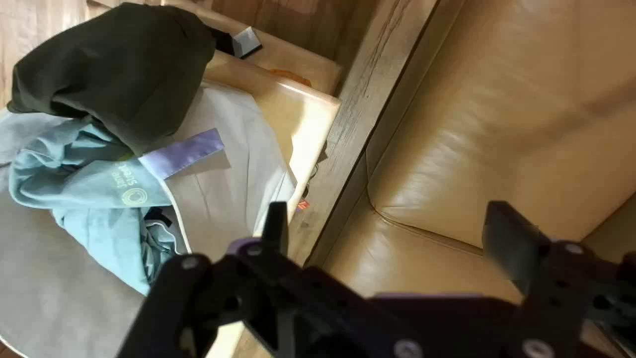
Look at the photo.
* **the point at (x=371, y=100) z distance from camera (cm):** 113.5
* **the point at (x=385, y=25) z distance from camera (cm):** 101.7
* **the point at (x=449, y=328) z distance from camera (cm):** 8.6
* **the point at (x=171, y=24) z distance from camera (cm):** 46.5
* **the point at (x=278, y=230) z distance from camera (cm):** 13.1
